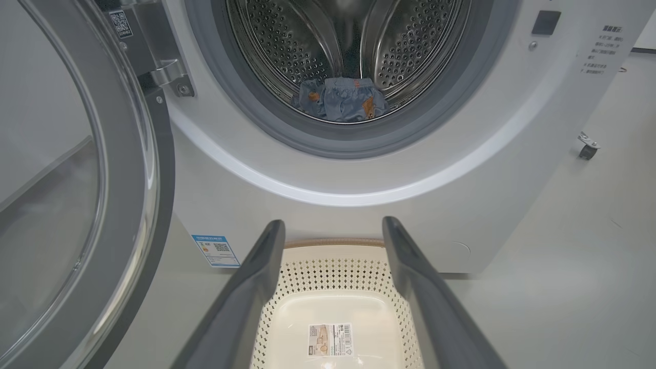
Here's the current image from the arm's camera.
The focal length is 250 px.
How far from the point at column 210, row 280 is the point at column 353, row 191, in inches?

About 14.5 inches, straight-line.

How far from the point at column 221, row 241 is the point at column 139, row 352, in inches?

About 9.1 inches, straight-line.

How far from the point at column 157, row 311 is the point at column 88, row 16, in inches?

About 20.1 inches, straight-line.

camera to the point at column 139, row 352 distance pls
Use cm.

That's 42.1 centimetres.

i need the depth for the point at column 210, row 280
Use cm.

I'd say 52.3 centimetres.

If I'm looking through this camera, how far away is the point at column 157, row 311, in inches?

Around 18.7 inches.

